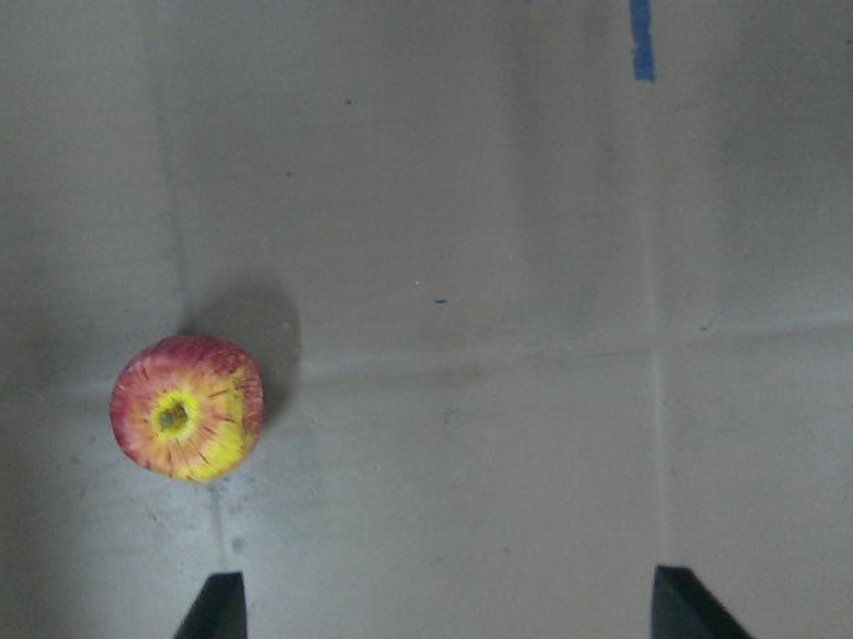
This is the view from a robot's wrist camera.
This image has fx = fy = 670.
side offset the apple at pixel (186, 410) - Left 11.0 cm.
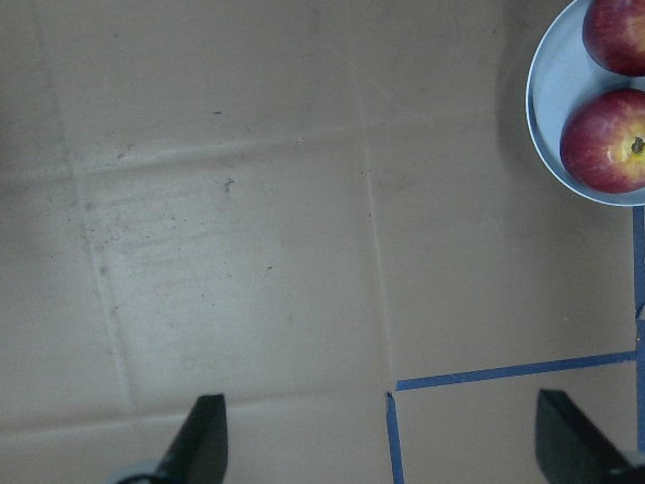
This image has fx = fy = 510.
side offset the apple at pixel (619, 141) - Right 18.7 cm.
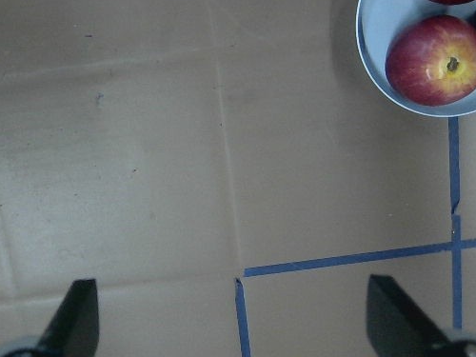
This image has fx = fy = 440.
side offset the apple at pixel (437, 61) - Right 18.7 cm.
